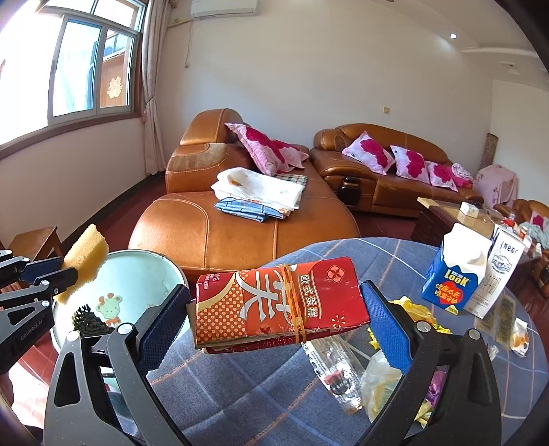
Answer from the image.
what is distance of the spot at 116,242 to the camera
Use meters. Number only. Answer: 1.275
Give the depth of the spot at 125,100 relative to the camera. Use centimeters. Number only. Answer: 161.6
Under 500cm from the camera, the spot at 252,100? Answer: yes
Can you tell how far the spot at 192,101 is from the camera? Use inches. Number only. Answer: 83.1
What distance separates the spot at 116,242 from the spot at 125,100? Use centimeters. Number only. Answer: 161.0
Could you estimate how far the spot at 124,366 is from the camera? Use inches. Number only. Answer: 1.7
